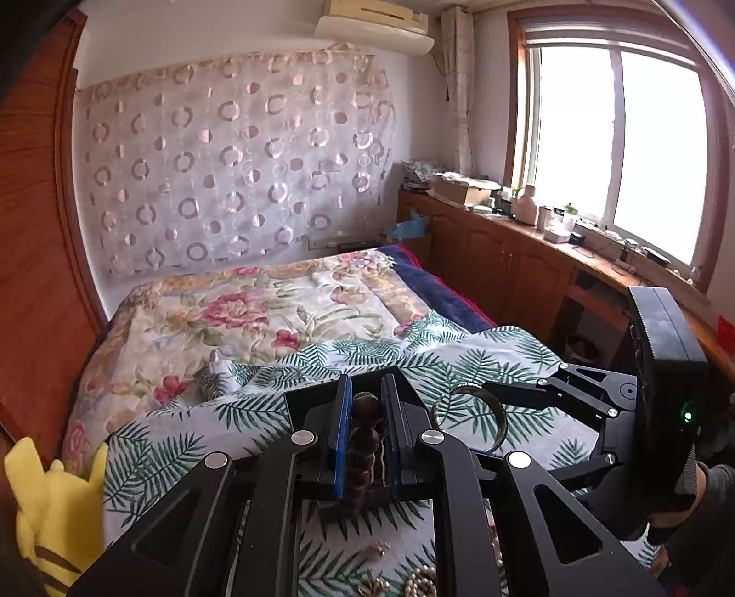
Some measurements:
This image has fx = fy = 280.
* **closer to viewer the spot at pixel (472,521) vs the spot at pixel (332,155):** spot at pixel (472,521)
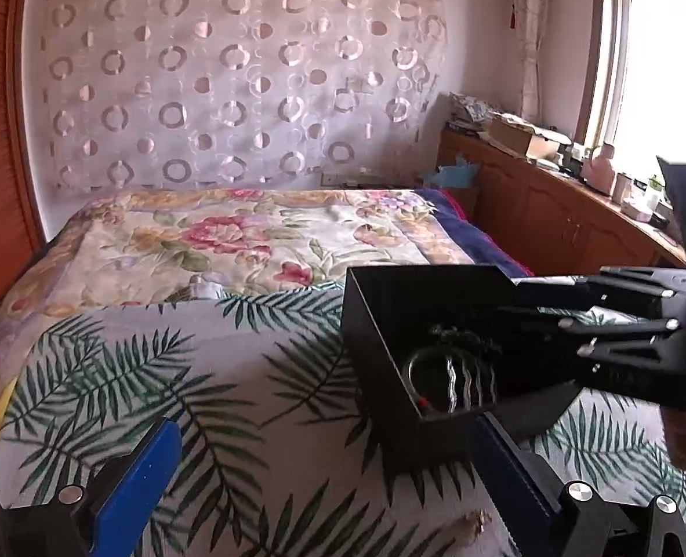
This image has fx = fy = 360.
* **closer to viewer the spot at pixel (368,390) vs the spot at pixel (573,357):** spot at pixel (573,357)
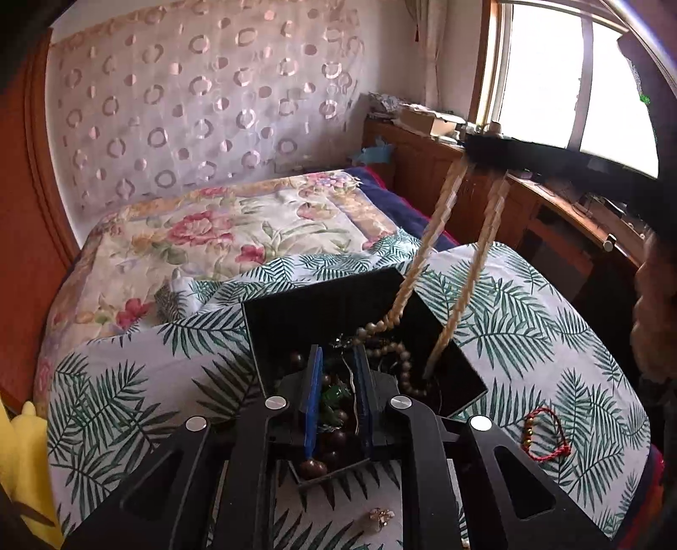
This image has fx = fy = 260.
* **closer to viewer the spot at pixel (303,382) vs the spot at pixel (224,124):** spot at pixel (303,382)
